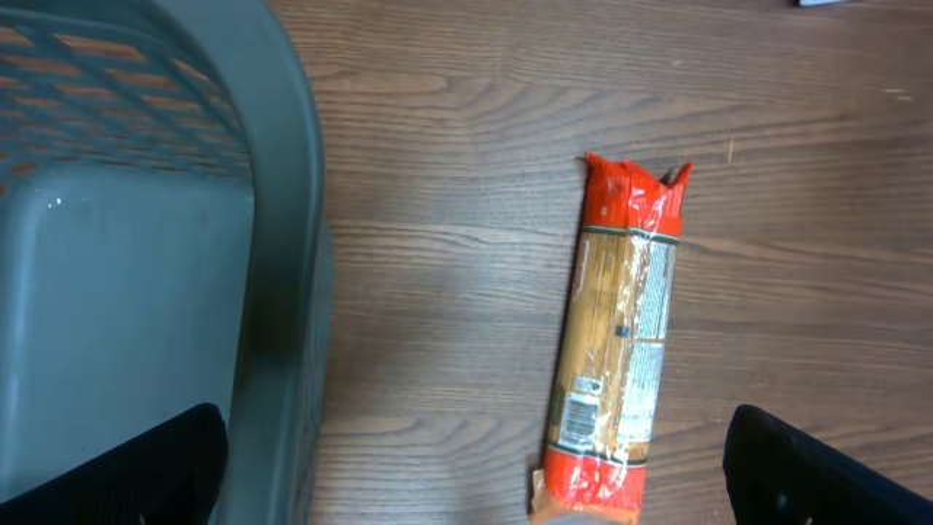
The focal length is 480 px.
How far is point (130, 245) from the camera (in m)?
0.357
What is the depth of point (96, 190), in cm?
35.2
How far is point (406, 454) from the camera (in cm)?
39.7
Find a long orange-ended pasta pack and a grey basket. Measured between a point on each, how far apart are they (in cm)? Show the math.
Long orange-ended pasta pack: at (588, 480), depth ~ 37.7 cm
Grey basket: at (166, 247), depth ~ 36.0 cm
Gap in the image plane ~ 37.6 cm
Depth gap = 37.7 - 36.0 = 1.7 cm
Distance = sqrt(gap in the image plane**2 + depth gap**2) = sqrt(37.6**2 + 1.7**2) = 37.6 cm
